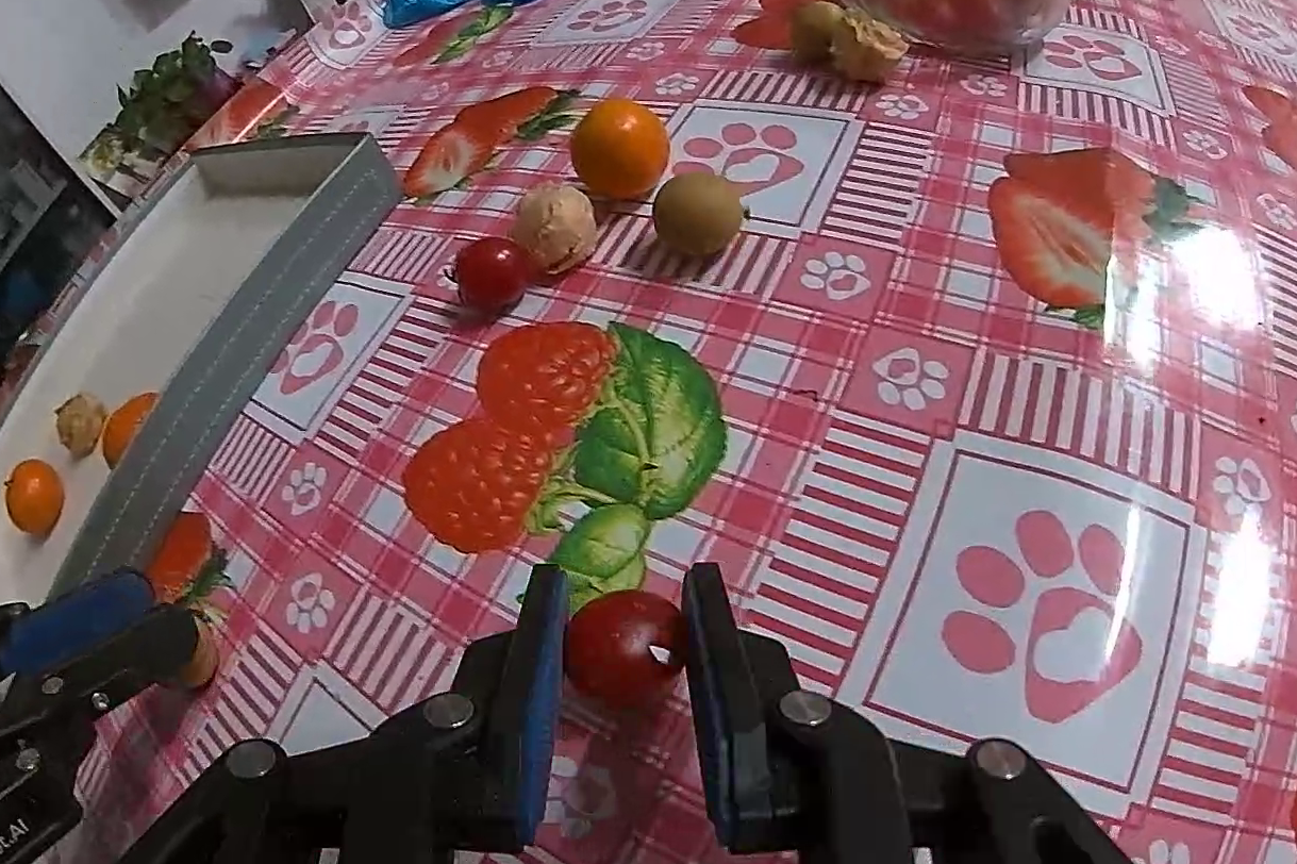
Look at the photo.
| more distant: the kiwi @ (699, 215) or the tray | The tray |
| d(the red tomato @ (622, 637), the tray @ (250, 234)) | 31.3 cm |
